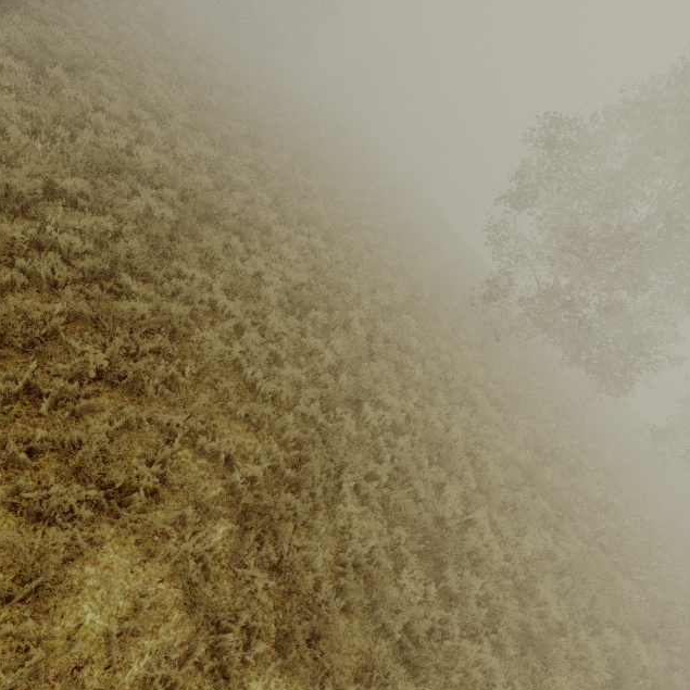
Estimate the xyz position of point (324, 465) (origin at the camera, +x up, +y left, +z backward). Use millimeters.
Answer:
(-1900, 324, -5464)

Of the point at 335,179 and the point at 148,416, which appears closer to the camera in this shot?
the point at 148,416

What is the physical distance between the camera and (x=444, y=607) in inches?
220

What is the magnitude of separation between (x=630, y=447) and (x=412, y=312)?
53.0 ft

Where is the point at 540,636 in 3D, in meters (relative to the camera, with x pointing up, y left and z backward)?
(-5.00, -3.35, -5.96)

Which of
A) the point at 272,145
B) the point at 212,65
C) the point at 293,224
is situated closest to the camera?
the point at 293,224

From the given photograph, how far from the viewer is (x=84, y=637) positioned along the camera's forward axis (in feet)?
10.1

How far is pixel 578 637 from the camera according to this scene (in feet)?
21.6

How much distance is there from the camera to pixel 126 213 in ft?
21.5

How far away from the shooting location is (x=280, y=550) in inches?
174

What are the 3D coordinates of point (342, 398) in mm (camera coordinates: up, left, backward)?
(-1015, 40, -6607)

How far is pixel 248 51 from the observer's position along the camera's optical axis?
3370 centimetres

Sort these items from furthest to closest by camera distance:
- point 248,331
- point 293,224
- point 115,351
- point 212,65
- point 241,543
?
point 212,65 > point 293,224 > point 248,331 > point 115,351 > point 241,543

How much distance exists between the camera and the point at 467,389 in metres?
10.7

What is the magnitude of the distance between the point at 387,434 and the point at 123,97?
38.9 feet

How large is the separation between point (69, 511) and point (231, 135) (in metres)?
13.9

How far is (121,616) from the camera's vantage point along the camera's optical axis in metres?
3.31

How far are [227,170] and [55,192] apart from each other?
583cm

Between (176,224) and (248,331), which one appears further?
(176,224)

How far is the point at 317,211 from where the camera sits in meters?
13.0

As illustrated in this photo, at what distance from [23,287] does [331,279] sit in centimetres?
683

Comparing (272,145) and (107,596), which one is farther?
(272,145)

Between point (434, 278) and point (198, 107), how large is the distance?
12.6 m
